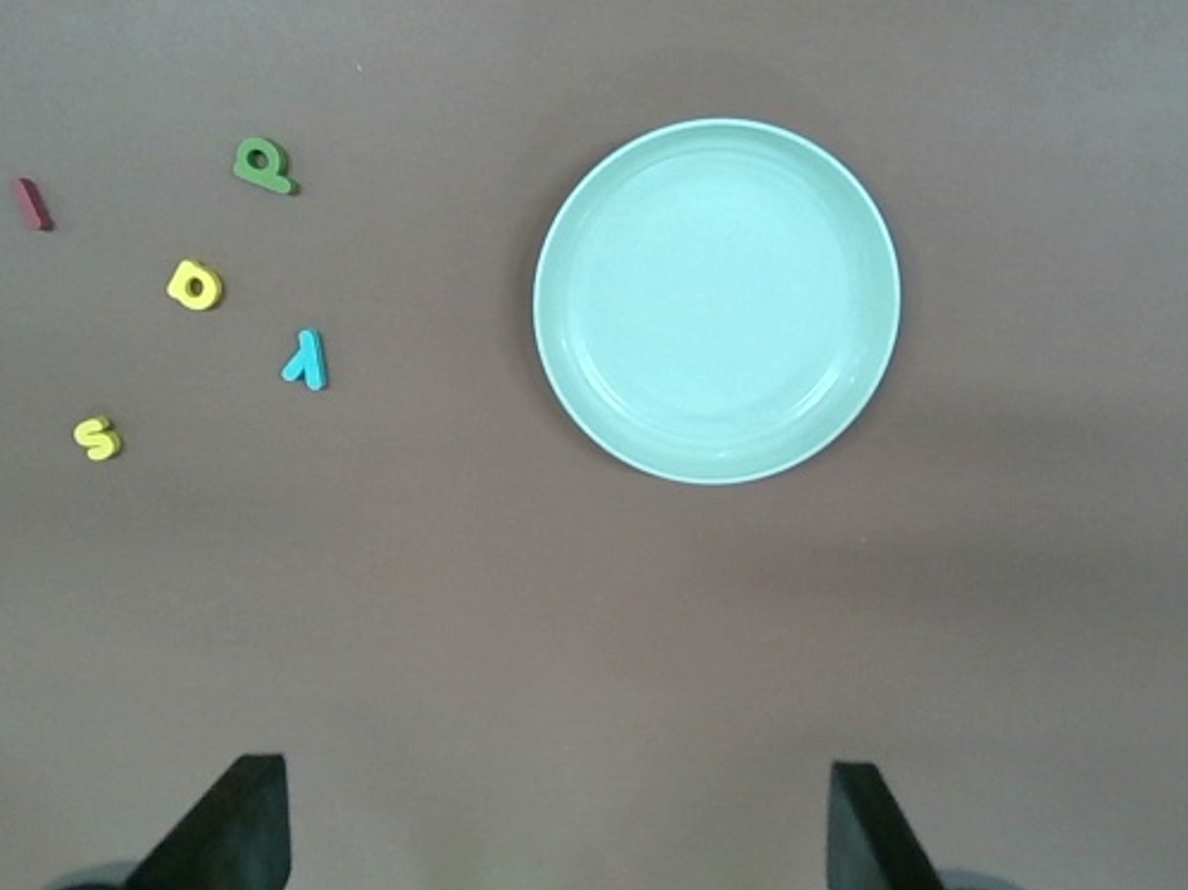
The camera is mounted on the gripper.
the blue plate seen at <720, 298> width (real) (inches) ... 7.8
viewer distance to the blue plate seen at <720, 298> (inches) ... 20.5
